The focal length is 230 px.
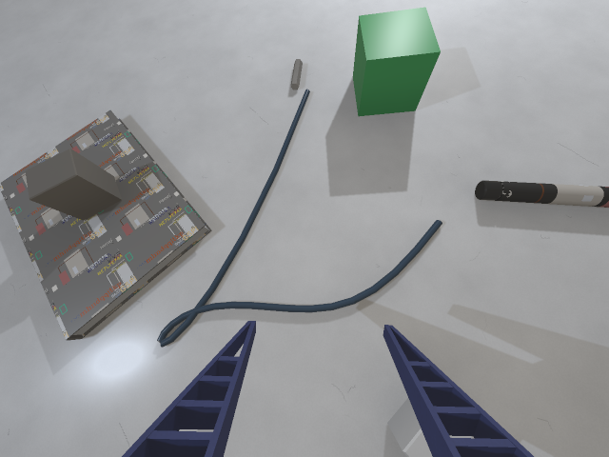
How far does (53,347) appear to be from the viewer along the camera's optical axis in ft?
0.563

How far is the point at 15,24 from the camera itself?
33.2cm

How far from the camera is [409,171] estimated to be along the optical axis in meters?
0.193

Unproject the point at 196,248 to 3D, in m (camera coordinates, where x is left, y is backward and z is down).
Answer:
(0.086, -0.188, 0.016)

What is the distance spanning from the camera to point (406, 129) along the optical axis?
0.208m

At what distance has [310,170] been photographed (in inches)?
7.96

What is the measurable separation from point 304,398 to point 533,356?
14.2cm

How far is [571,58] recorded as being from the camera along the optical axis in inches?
8.53

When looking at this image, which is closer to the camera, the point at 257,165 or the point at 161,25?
the point at 257,165

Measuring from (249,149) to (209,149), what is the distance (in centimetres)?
3.9

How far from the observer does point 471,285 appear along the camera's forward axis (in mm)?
159

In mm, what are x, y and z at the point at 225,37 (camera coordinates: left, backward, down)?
(94, -276, -225)

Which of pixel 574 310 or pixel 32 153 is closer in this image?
pixel 574 310

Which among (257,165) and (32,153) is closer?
(257,165)

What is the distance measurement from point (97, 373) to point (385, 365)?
196mm

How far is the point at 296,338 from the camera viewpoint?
15.8 cm

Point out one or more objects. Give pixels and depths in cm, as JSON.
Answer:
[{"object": "cube", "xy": [393, 61], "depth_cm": 17.1}, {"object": "block", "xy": [71, 185], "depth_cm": 16.4}, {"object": "book", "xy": [108, 239], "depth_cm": 18.4}, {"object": "marker", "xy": [543, 193], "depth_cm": 16.2}]

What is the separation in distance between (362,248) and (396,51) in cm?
14.5
